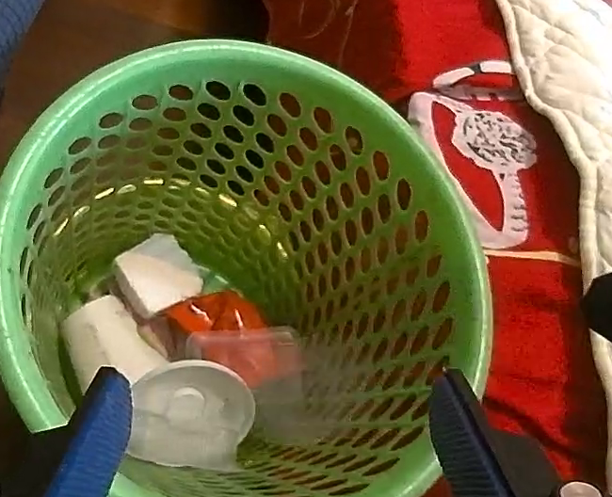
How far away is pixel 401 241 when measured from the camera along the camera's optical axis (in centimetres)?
37.6

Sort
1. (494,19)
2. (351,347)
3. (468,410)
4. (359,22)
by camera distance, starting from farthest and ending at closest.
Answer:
(359,22)
(494,19)
(351,347)
(468,410)

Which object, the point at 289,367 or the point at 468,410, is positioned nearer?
the point at 468,410

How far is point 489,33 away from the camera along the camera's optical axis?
449 mm

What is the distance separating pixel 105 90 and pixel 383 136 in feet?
0.545

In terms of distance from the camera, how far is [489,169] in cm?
38.6

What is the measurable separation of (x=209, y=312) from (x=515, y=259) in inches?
9.22

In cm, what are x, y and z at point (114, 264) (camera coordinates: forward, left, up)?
(44.4, 15.1, -1.3)

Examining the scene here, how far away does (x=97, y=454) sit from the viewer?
0.093m

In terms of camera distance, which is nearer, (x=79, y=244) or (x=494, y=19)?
(x=79, y=244)

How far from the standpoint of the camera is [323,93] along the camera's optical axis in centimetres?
33.7

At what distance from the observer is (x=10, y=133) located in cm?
70.9

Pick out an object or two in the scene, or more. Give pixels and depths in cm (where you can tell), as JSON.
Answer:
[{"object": "white paper cup", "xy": [99, 340], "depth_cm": 39.4}, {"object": "green perforated waste basket", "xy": [108, 161], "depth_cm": 33.2}, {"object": "clear plastic cup", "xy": [278, 377]}, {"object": "orange wrapper", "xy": [212, 321], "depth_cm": 44.5}]

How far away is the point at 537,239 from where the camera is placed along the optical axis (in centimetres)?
35.3

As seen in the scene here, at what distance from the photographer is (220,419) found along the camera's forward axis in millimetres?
390

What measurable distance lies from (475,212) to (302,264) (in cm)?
15.1

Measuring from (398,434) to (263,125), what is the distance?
0.673ft

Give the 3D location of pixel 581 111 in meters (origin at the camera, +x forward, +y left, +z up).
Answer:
(0.378, -0.199, 0.097)
